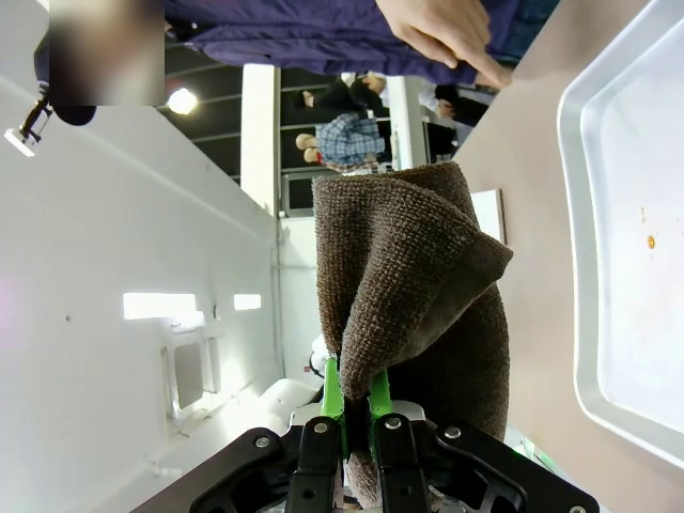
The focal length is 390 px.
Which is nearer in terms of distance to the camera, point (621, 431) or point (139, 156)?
point (621, 431)

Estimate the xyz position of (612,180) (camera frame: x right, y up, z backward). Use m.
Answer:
(0.276, 0.086, -0.327)

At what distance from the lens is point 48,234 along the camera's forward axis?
1.59 m

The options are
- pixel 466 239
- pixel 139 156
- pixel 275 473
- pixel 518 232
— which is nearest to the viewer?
pixel 275 473

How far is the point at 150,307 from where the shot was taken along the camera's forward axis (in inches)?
100.28

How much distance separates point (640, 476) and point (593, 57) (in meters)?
0.43

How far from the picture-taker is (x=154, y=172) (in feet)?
8.89

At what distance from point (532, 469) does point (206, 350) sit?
11.964 feet

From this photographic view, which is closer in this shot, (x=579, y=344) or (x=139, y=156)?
(x=579, y=344)

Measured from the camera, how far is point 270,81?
5.63 m

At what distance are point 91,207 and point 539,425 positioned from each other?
2.35 metres

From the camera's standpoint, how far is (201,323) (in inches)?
132.17

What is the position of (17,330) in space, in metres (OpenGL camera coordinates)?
(-1.476, -0.304, -1.316)

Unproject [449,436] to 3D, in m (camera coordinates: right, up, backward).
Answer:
(0.028, -0.045, -0.092)

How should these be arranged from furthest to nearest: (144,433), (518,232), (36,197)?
(144,433)
(36,197)
(518,232)

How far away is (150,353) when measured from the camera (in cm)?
247.1

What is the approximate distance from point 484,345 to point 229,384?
4.05 m

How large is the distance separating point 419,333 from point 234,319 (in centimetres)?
430.0

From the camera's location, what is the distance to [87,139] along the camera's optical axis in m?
1.88

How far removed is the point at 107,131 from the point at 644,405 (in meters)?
2.71

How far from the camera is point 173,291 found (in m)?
2.91

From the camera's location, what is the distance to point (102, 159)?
204.8 cm

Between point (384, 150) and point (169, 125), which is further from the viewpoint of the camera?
point (384, 150)
